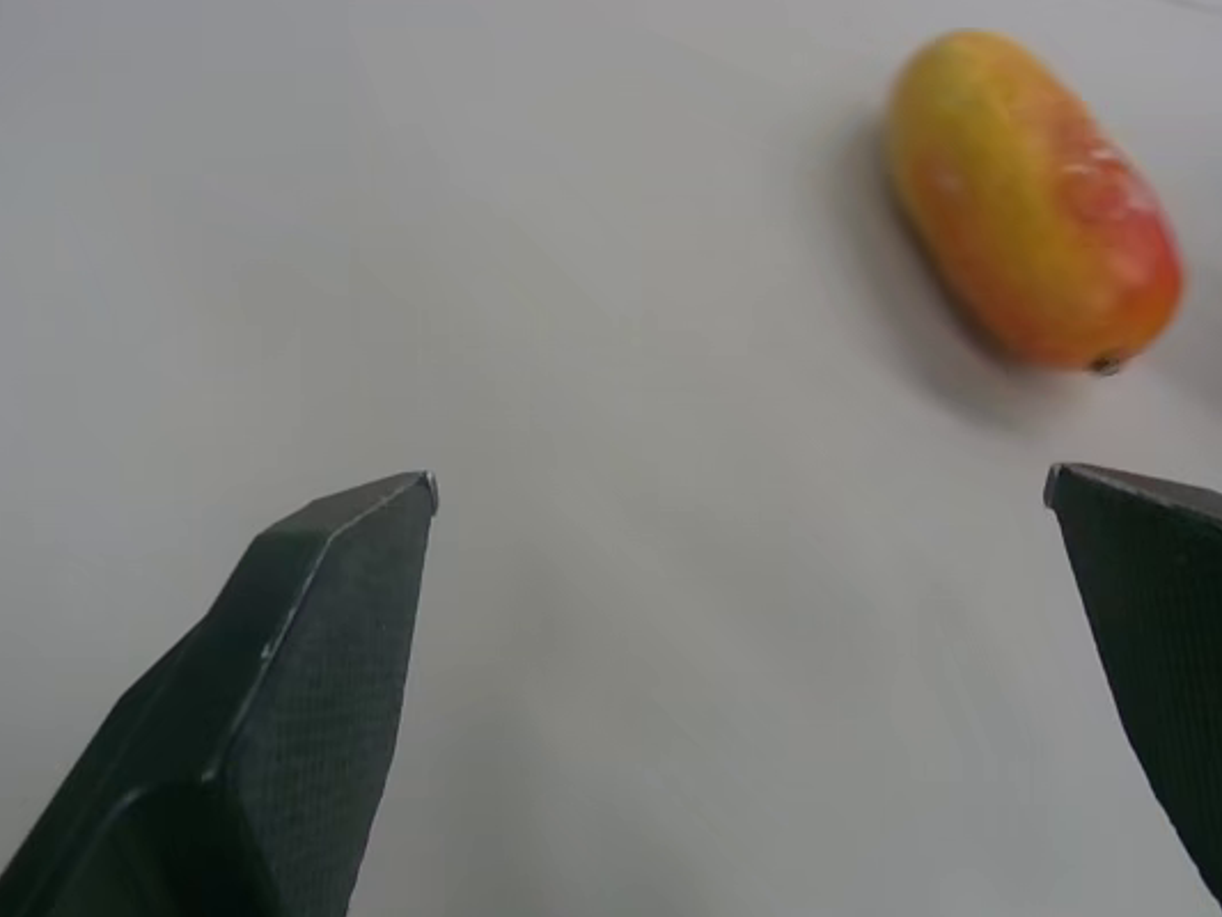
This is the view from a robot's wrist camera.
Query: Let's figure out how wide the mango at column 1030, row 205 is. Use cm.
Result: 5 cm
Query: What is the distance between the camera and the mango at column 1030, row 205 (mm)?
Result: 214 mm
